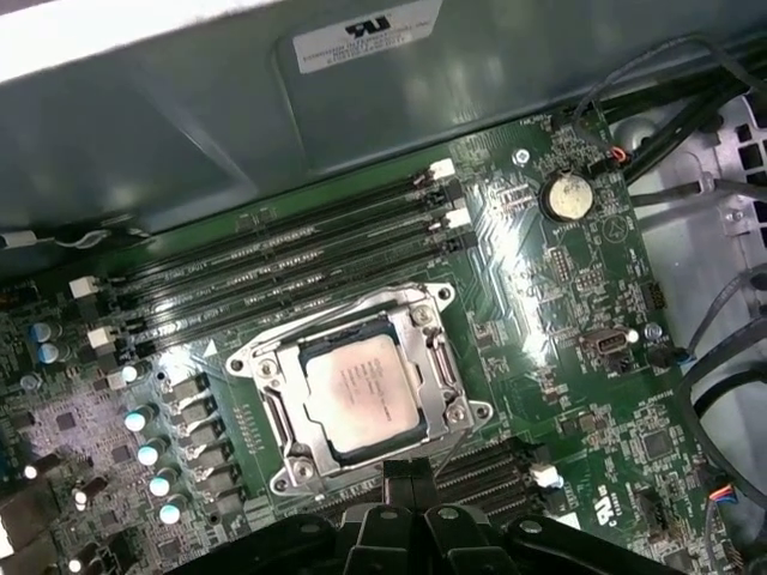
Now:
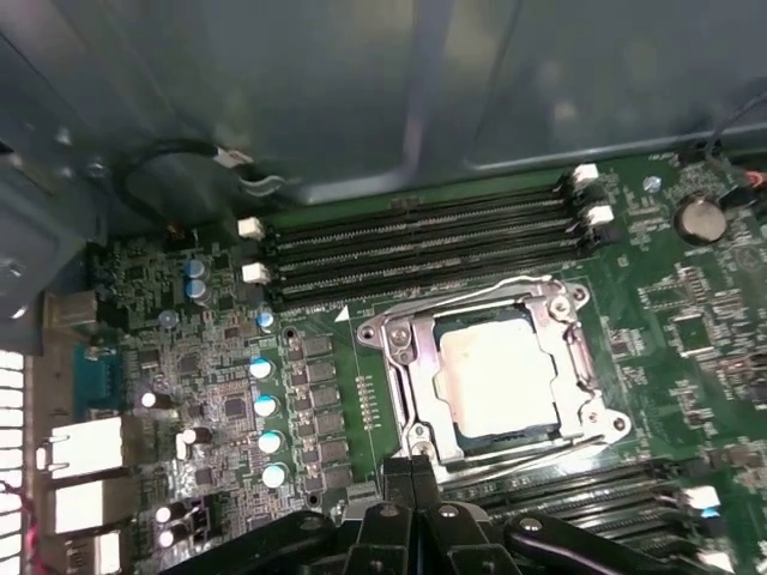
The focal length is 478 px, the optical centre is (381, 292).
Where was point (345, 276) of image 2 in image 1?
[204, 310]
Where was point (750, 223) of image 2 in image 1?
[619, 188]
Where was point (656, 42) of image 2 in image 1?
[480, 65]
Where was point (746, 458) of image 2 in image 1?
[593, 422]
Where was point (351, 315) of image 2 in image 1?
[219, 348]
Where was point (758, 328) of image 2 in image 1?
[616, 301]
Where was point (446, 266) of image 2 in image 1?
[307, 283]
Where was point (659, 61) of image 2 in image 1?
[494, 72]
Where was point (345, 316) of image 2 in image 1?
[213, 351]
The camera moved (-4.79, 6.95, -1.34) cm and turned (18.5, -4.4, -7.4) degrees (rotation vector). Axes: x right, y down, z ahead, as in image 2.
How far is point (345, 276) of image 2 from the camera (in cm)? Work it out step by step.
In image 1: (204, 310)
Lens distortion: small
Corrected for the turn = (204, 310) rotated by (-18.5, 4.4, 7.4) degrees = (225, 447)
Shift in y = 447 - 276 = 171 px
Pixels from centre = 447 - 292 = 155 px
Depth = (focal length * move down - pixels from centre * move ahead) / shift = (478 * 6.95 - 155 * (-1.34)) / 171 = (3322.1 - (-207.7)) / 171 = 3529.8 / 171 = 20.6 cm
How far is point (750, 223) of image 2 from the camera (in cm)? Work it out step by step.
In image 1: (619, 188)
Lens distortion: small
Corrected for the turn = (619, 188) rotated by (-18.5, 4.4, 7.4) degrees = (667, 378)
Shift in y = 378 - 223 = 155 px
Pixels from centre = 378 - 292 = 86 px
Depth = (focal length * move down - pixels from centre * move ahead) / shift = (478 * 6.95 - 86 * (-1.34)) / 155 = (3322.1 - (-115.24)) / 155 = 3437.34 / 155 = 22.2 cm
